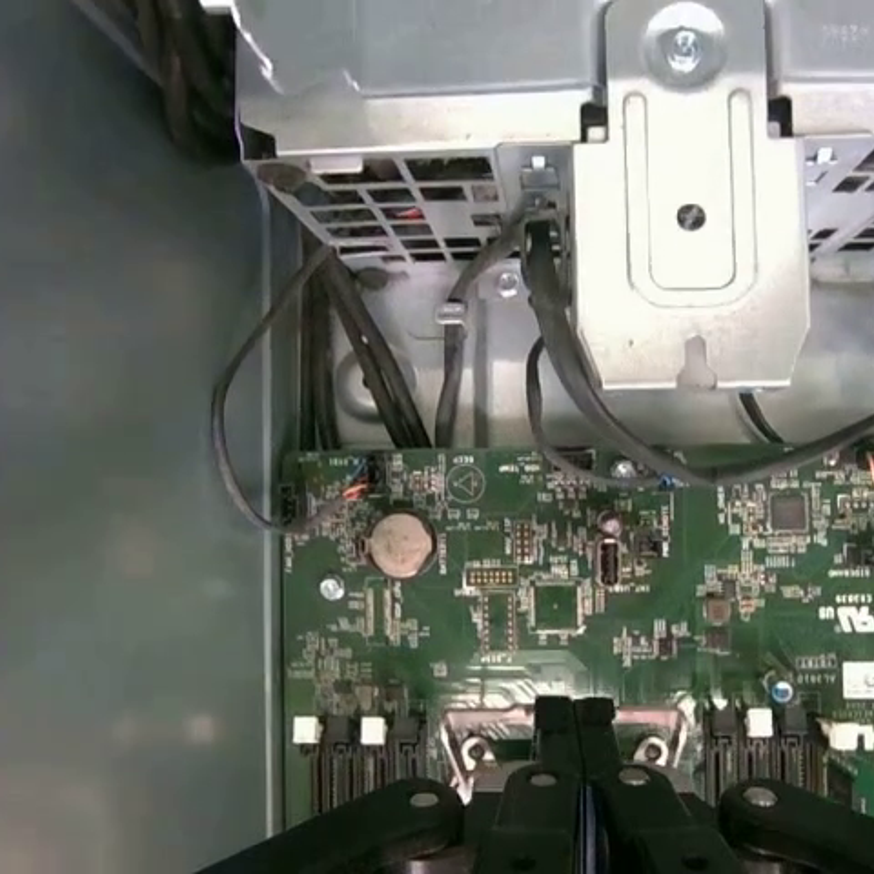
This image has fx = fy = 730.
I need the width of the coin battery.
0.022 meters
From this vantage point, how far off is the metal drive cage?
0.150 meters
